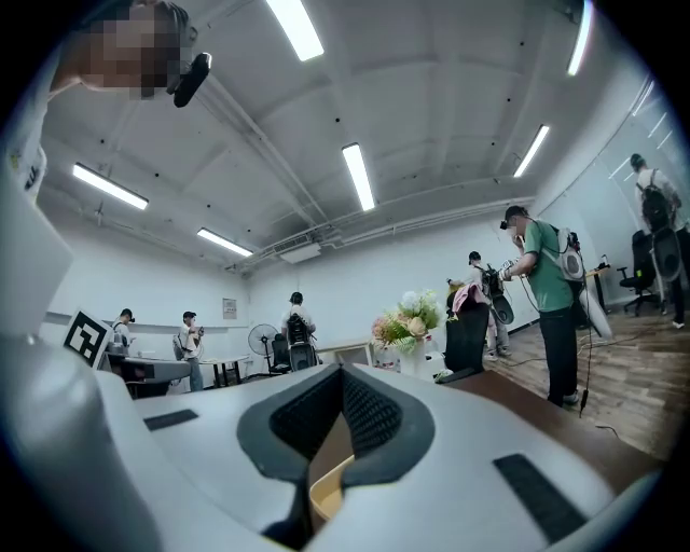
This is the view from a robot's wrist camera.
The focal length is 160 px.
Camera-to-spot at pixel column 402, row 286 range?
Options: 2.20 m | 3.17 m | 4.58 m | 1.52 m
3.17 m
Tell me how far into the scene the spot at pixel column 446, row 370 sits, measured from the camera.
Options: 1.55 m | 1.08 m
1.08 m
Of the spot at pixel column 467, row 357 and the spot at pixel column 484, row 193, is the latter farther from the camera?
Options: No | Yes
Yes
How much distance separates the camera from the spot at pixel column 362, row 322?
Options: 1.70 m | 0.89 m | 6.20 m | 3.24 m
3.24 m
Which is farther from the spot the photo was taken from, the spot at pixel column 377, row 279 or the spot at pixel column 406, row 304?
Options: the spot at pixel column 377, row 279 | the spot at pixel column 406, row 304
the spot at pixel column 377, row 279
